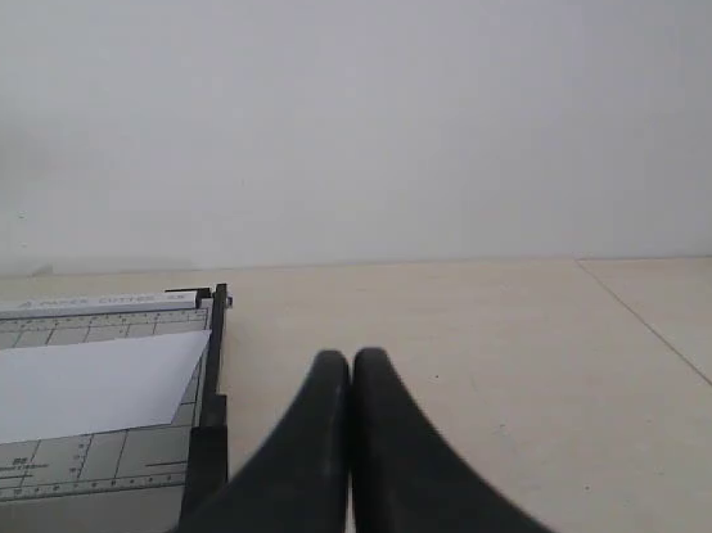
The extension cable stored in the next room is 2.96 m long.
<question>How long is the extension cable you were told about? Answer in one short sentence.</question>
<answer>The extension cable is 2.96 m long.</answer>
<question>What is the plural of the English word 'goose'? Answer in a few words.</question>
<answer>The plural is 'geese'.</answer>
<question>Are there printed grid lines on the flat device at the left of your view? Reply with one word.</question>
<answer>Yes</answer>
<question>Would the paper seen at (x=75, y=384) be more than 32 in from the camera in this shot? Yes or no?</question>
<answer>no</answer>
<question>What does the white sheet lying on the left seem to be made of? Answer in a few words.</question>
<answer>It looks like paper.</answer>
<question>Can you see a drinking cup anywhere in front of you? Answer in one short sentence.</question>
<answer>No, there is no drinking cup in view.</answer>
